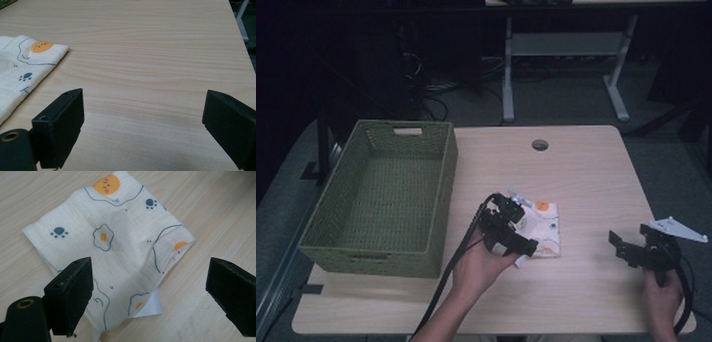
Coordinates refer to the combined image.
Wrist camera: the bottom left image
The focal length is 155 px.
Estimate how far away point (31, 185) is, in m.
0.204
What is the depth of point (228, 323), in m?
0.173
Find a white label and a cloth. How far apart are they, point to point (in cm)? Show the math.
White label: pixel (149, 308), depth ≈ 17.1 cm
Cloth: pixel (117, 242), depth ≈ 17.3 cm
Offset in the image plane ≈ 8.1 cm
Depth offset = 17.3 - 17.1 = 0.2 cm
Straight-line distance = sqrt(offset in the image plane^2 + depth offset^2) = sqrt(8.1^2 + 0.2^2) = 8.1 cm
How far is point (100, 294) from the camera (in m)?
0.171
